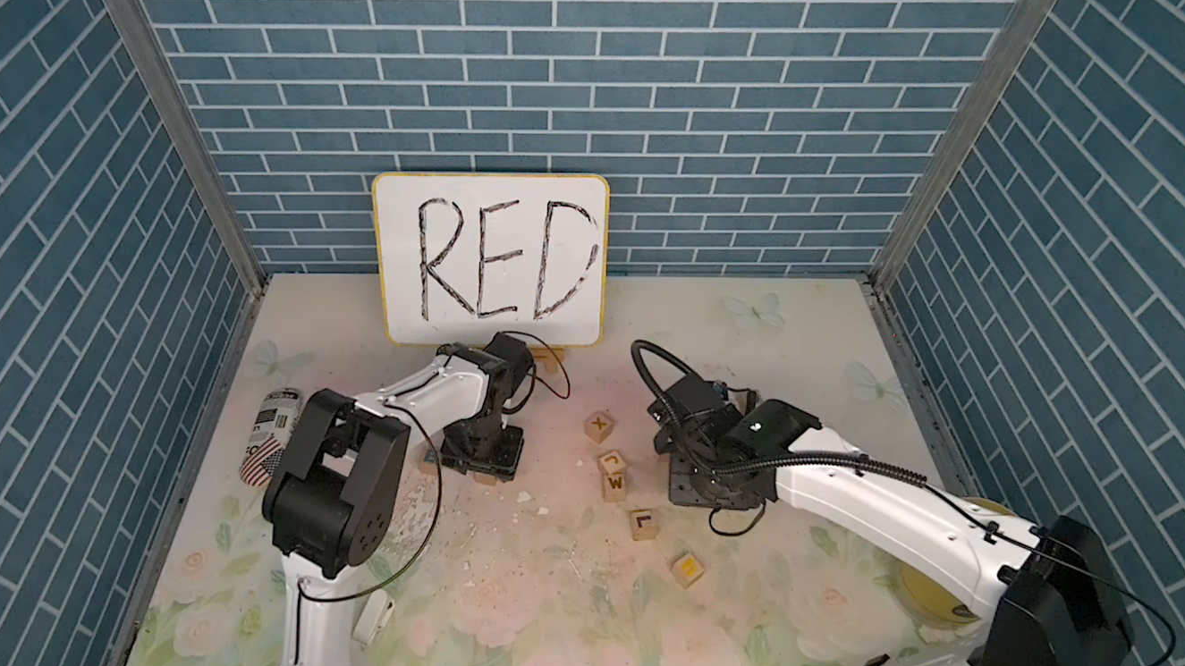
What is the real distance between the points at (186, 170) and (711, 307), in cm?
91.2
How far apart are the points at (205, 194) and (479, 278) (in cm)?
49.1
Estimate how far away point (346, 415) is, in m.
0.578
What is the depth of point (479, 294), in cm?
102.9
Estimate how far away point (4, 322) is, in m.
0.686
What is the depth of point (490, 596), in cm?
86.8
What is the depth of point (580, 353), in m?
1.093
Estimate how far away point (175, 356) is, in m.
1.012
